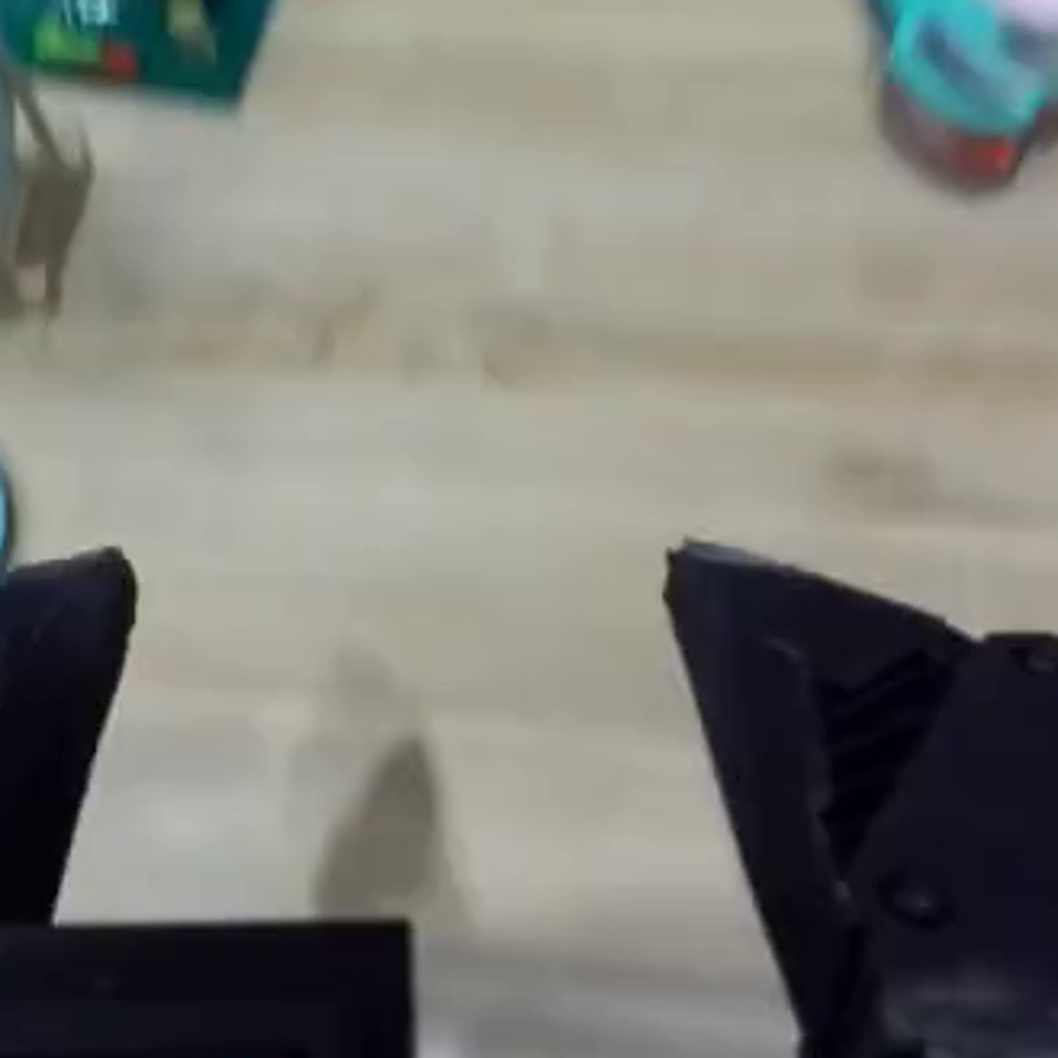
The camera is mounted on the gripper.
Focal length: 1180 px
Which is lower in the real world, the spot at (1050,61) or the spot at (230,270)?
The spot at (230,270)

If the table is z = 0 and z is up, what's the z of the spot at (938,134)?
0.6 inches

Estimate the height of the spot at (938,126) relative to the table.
0.7 inches

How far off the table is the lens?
16.6 inches

